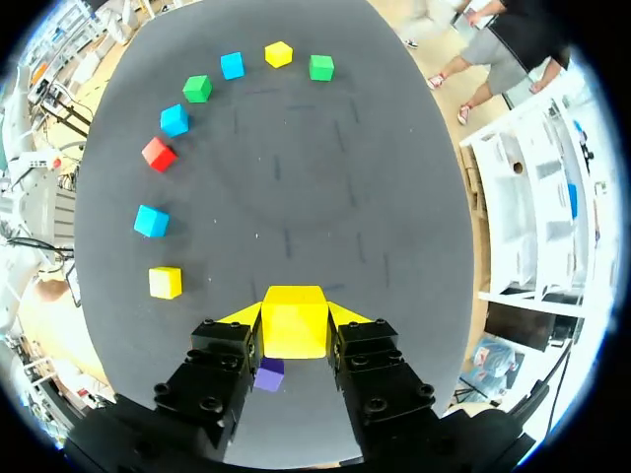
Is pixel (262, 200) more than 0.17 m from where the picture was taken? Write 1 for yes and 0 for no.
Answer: 1
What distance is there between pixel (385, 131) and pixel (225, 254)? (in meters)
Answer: It comes to 0.265 m.
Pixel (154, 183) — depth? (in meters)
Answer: Roughly 0.220 m from the viewpoint.
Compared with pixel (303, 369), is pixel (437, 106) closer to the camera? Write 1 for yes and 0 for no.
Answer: 0
